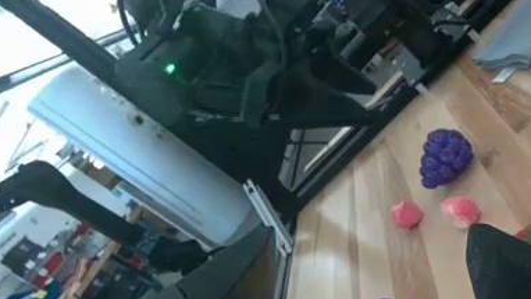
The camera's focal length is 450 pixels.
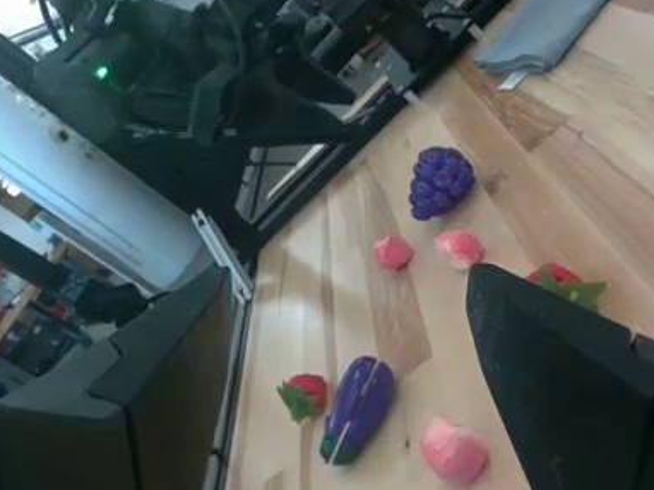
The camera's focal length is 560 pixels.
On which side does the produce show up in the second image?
right
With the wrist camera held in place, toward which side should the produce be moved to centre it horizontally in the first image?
left
